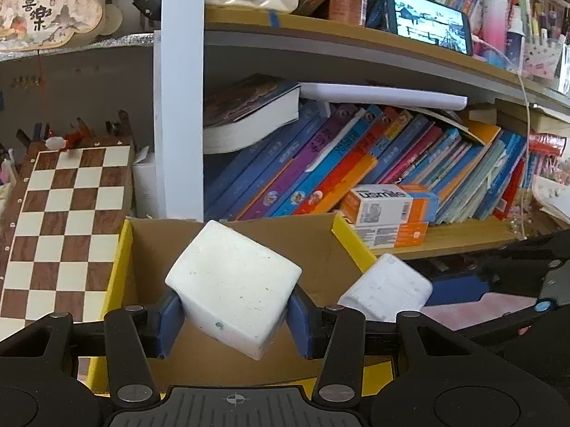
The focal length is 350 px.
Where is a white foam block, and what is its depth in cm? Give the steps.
Position in the image: (235, 287)
Edges: (178, 258), (284, 316)
Apparent size = sqrt((284 - 178)^2 + (316 - 258)^2) = 121 px
Actual size: about 5.0 cm
Distance from the camera = focal length * actual size / apparent size = 350 * 5.0 / 121 = 14.5 cm
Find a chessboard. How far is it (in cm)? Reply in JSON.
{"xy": [68, 208], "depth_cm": 34.6}
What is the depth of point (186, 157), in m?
0.34
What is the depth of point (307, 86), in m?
0.35
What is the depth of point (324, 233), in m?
0.39
